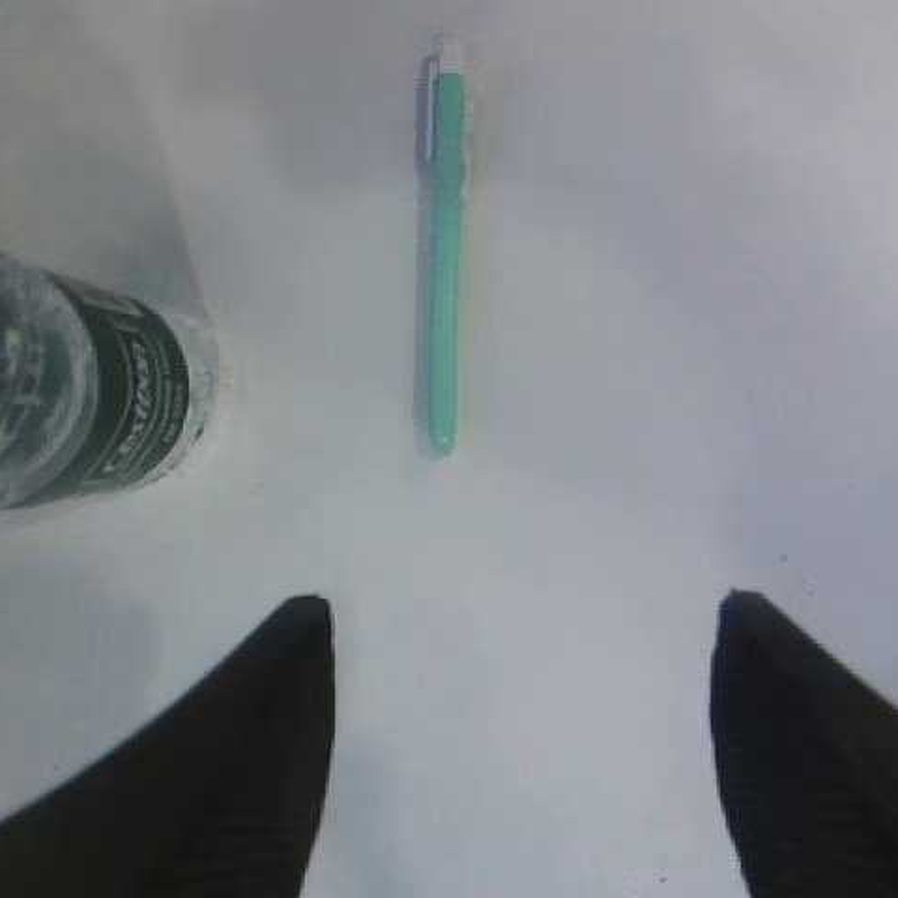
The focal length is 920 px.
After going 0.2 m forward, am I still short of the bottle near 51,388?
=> No.
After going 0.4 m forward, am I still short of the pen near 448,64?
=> No.
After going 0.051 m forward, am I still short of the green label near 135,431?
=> Yes.
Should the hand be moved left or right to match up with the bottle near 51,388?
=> left
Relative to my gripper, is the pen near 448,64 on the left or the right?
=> left
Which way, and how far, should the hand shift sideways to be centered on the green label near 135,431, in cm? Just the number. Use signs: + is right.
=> -9.9
